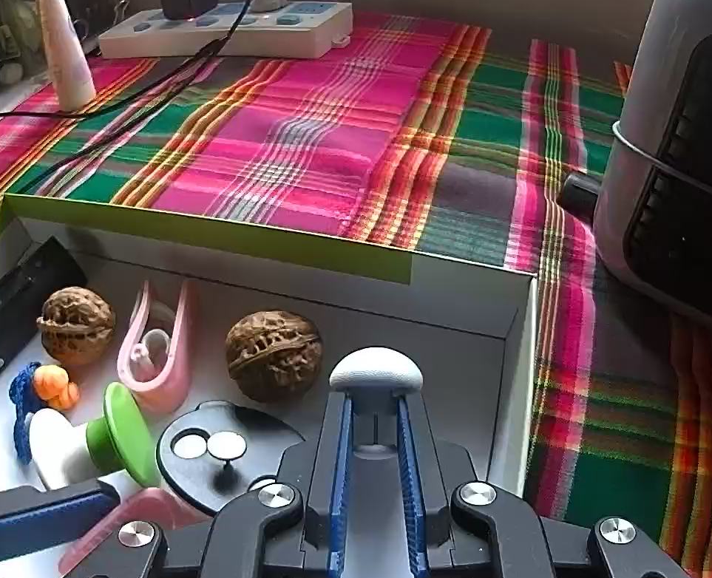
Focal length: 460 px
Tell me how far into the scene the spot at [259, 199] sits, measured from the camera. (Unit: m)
0.20
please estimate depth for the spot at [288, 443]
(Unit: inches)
5
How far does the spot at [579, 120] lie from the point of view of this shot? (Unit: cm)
25
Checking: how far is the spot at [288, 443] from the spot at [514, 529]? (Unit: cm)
7
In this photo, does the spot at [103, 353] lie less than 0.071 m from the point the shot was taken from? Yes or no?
no
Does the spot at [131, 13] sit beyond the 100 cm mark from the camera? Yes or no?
no
